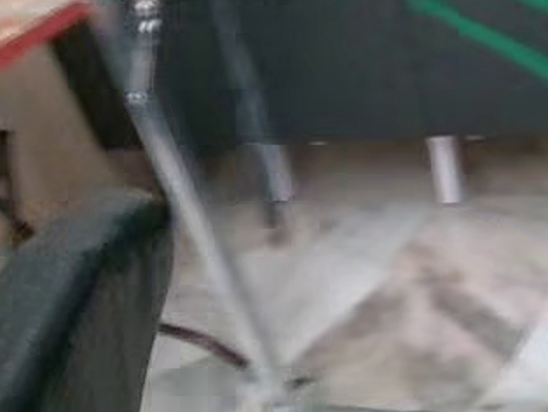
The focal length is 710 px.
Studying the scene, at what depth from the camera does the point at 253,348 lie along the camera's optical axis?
80.8 cm

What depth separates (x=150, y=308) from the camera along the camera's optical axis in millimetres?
96

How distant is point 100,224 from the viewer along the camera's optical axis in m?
0.085

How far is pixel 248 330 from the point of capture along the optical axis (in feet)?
2.611

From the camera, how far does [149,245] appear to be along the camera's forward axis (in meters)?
0.093

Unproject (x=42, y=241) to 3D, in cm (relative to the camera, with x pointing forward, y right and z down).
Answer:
(8.2, -2.5, 0.4)

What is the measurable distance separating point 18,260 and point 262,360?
2.473 feet

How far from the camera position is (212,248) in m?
0.731

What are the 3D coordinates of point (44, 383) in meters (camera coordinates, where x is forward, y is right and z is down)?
(0.064, -0.019, 0.015)

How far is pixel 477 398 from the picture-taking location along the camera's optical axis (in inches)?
41.51

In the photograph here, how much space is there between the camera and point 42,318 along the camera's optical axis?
69 millimetres

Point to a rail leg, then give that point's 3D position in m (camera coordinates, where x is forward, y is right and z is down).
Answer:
(199, 206), at (0.700, -0.069, 0.001)
